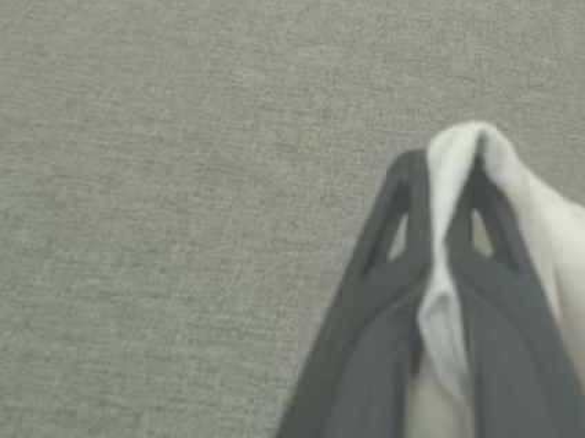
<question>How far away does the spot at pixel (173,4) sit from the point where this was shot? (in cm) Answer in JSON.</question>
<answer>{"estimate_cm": 29.1}</answer>
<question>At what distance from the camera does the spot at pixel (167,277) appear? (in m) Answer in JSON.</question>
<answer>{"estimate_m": 0.209}</answer>
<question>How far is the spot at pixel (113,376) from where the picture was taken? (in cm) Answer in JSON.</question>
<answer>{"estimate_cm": 19.3}</answer>
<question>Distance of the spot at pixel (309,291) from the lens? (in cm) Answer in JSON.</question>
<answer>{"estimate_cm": 20.3}</answer>
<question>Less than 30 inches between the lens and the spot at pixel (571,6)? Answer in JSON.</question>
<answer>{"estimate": true}</answer>
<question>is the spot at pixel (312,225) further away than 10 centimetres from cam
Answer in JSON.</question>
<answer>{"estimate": true}</answer>
